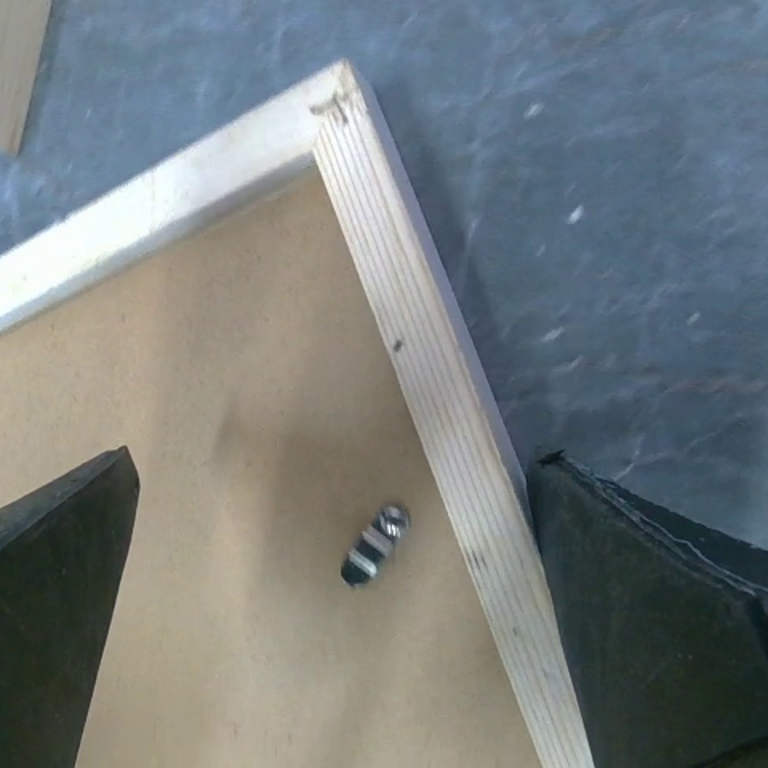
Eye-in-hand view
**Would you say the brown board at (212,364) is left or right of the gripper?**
Left.

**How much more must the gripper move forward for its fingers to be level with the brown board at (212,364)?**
~36 millimetres.

